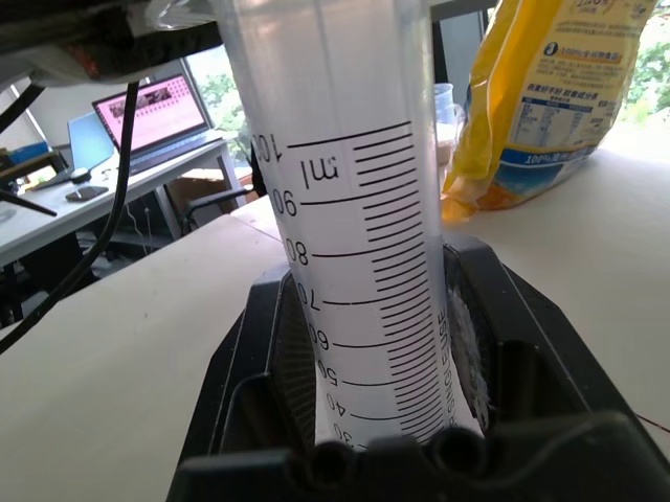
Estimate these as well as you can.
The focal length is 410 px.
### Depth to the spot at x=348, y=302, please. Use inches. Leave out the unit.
3.0

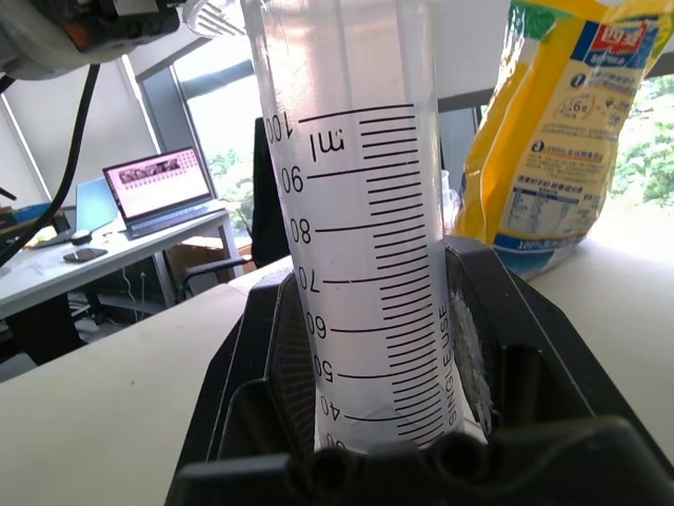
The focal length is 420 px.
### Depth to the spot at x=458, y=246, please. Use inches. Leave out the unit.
3.2

